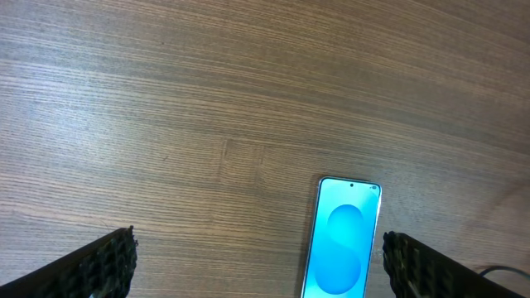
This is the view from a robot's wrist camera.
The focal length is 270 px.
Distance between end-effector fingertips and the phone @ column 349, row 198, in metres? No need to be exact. 0.20 metres
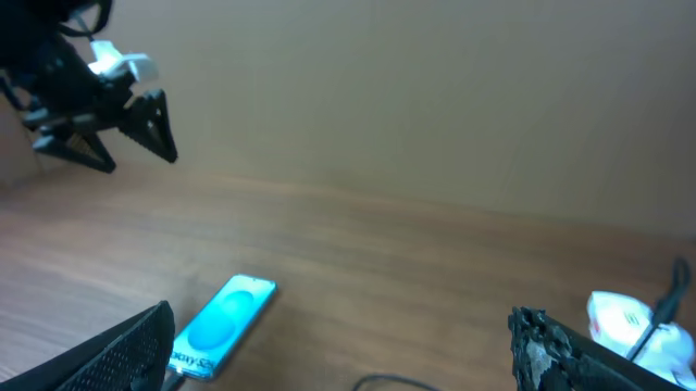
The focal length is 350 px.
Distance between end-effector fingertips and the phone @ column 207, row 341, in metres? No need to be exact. 0.34 metres
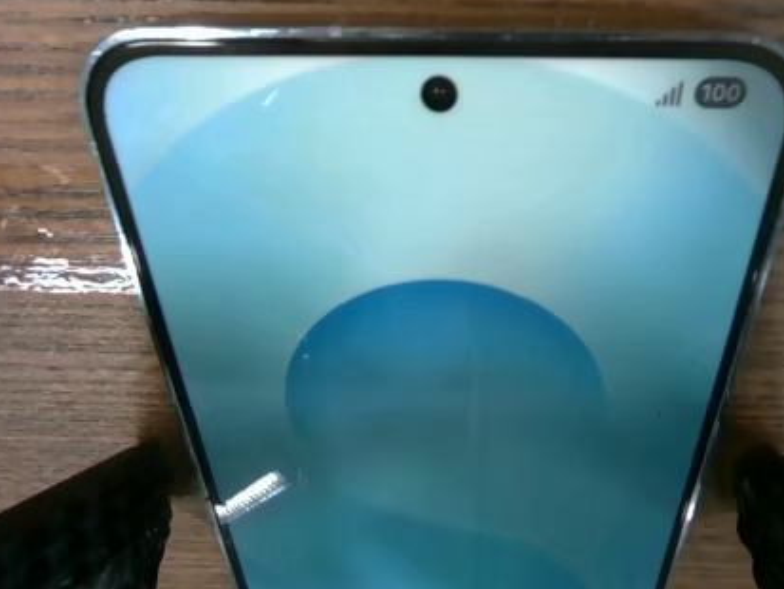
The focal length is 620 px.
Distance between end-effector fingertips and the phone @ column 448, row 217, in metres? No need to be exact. 0.05 metres
